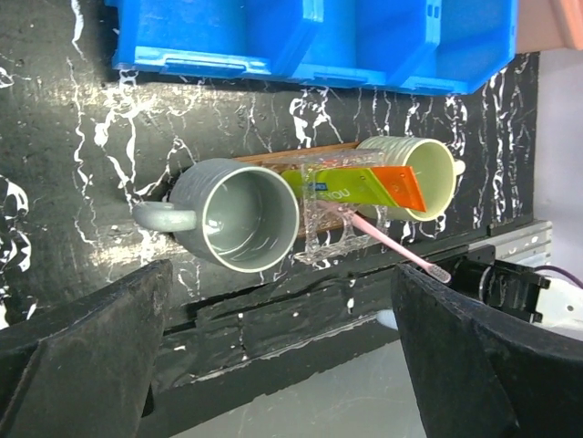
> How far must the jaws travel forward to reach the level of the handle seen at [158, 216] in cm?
11.4
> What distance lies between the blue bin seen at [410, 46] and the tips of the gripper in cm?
37.0
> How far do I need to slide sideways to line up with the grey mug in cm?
left by 5.8
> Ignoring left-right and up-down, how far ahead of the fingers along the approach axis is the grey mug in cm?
19.6
